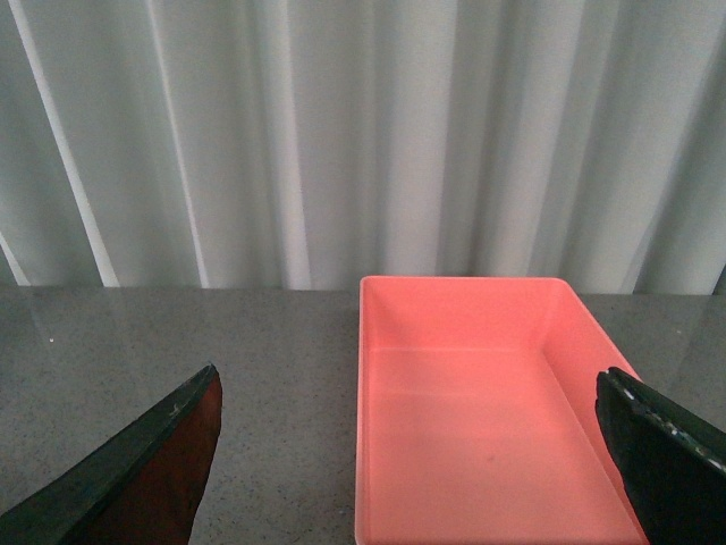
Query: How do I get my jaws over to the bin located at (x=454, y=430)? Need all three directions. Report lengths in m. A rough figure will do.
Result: Right: 0.09 metres / down: 0.30 metres / forward: 0.25 metres.
